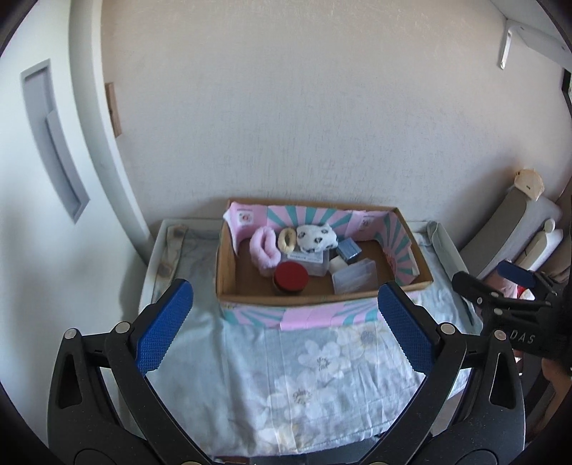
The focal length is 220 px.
The pale floral cloth at (304,376) or the spotted white sock at (317,236): which one is farther away from the camera?
spotted white sock
Whats the length of the pink scrunchie at (264,249)
Measure in mm. Just the number.
86
Distance of the red-lidded jar at (290,277) from the lens (mm)? Just the number.
340
From this photo, how wide is the pink scrunchie at (264,249) (mm)? Just the number.
48
Does the cardboard box at (424,277) or the blue box at (349,249) sit farther from the camera?
blue box
